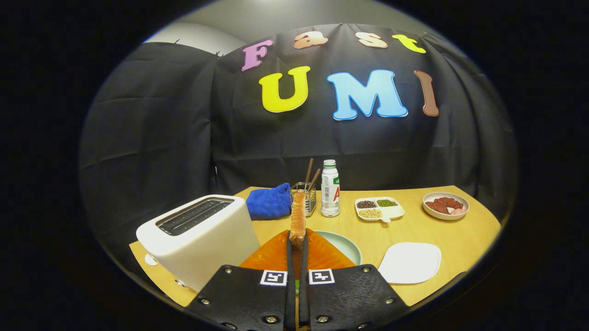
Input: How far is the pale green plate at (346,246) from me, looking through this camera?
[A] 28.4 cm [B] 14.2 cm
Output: [A] 28.4 cm
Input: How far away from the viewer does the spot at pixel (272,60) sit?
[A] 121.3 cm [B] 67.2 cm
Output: [B] 67.2 cm
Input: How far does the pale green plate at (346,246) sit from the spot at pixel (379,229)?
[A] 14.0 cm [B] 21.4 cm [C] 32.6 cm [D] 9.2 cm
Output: [A] 14.0 cm
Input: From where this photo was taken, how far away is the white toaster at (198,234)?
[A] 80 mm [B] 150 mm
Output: [B] 150 mm
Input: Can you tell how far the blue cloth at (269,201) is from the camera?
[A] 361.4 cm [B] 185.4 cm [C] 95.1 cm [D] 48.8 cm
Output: [D] 48.8 cm
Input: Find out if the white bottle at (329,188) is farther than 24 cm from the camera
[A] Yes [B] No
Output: [A] Yes
